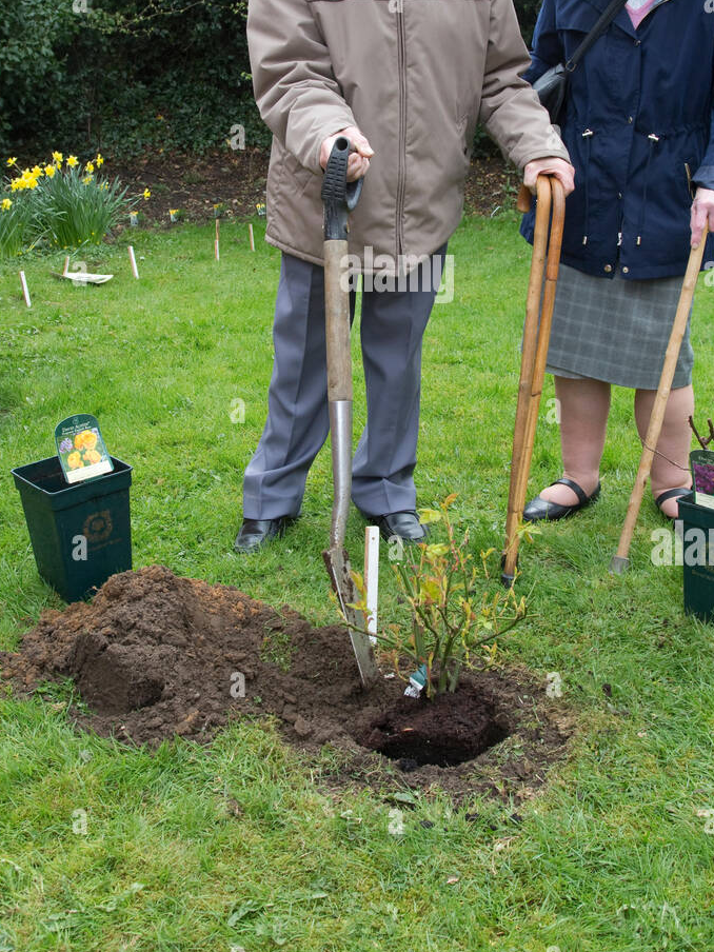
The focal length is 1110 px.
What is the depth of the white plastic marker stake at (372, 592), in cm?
272.3
